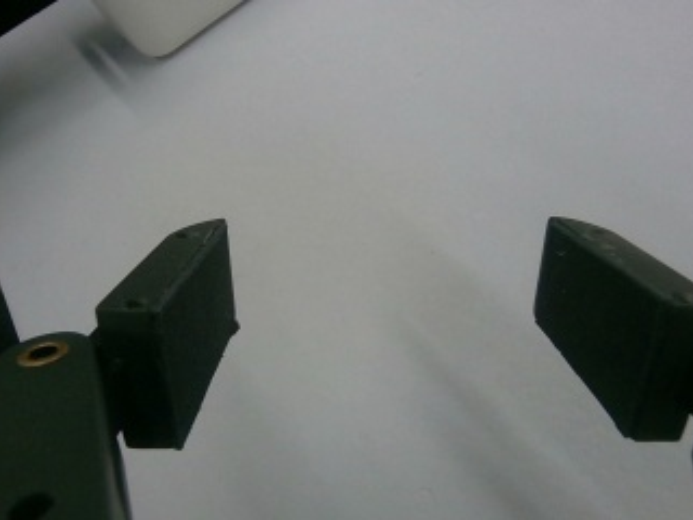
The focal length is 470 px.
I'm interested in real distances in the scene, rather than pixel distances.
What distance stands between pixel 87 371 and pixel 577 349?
0.087 metres

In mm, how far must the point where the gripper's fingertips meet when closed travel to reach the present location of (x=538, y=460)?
80

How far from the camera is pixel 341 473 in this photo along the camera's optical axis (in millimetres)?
159

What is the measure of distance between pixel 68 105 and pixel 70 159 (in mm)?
66

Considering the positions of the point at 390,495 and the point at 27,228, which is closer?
the point at 390,495

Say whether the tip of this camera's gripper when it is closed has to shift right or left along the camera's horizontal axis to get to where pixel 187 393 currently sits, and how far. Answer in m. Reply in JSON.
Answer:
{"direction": "left", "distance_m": 0.037}

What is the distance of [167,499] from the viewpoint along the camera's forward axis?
17.1 centimetres

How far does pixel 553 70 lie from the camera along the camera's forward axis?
0.754 ft

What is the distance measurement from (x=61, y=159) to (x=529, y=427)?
1.054ft

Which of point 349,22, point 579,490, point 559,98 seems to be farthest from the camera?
point 349,22

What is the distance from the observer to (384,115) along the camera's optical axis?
9.74 inches

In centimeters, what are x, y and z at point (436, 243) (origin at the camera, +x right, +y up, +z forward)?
(3.8, 0.7, 19.7)

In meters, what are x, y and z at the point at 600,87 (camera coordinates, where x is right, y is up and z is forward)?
(0.118, 0.080, 0.215)

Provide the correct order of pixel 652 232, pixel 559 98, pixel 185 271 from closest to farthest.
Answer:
1. pixel 185 271
2. pixel 652 232
3. pixel 559 98

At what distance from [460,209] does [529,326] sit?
60mm

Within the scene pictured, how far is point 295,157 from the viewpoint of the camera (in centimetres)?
25.0

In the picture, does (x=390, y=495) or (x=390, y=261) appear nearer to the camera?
(x=390, y=495)

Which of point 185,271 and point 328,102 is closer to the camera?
point 185,271

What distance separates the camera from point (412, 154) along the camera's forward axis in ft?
0.745

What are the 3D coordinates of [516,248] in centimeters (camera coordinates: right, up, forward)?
(6.7, 0.5, 18.5)

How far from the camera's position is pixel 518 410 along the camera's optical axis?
0.153 m

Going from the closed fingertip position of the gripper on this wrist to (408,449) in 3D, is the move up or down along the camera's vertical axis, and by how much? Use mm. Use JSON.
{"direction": "down", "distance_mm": 57}

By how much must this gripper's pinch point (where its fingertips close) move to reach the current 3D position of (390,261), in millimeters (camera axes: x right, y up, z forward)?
(9, 6, 87)

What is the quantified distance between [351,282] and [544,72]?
14.4 cm

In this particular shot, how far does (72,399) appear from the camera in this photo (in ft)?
0.200

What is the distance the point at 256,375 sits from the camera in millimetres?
188

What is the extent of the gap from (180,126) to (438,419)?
23.5cm
